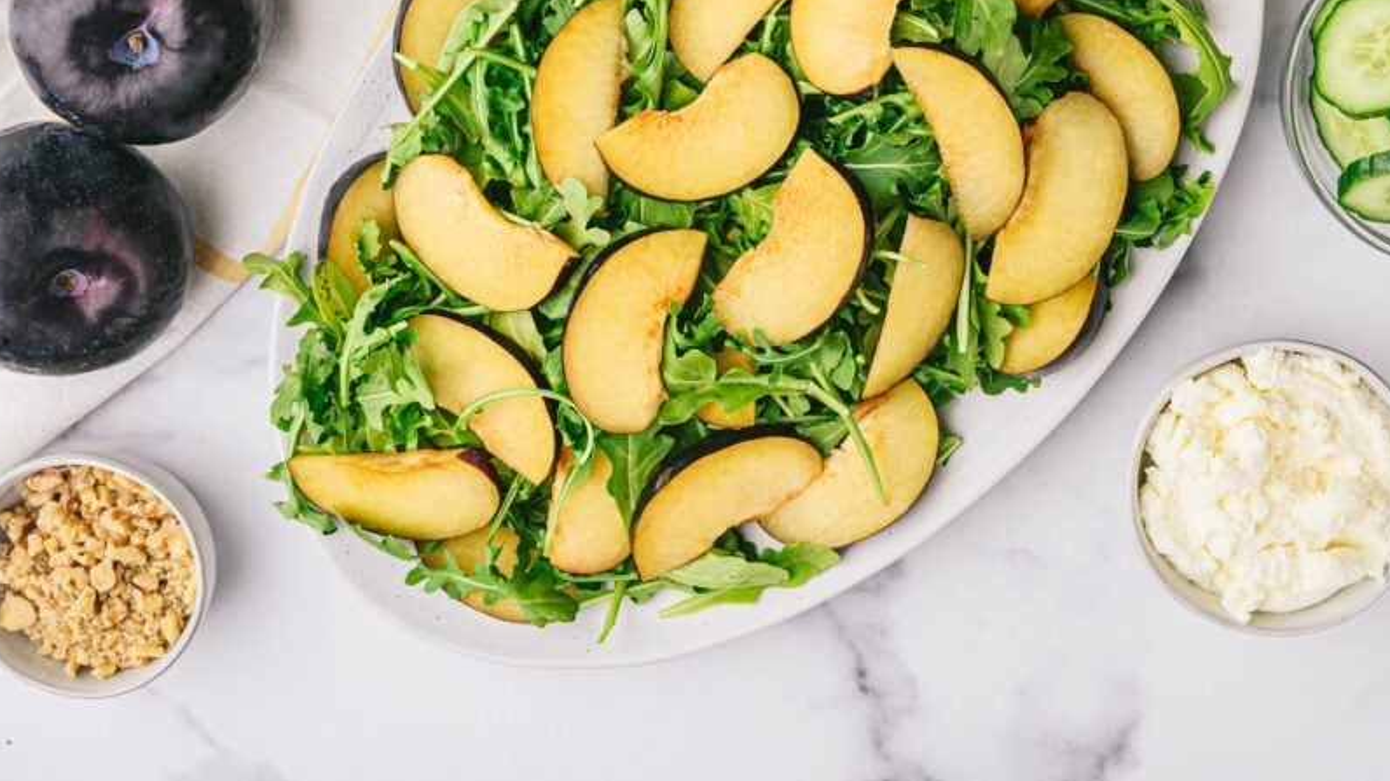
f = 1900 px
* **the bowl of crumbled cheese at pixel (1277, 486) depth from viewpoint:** 50 cm.
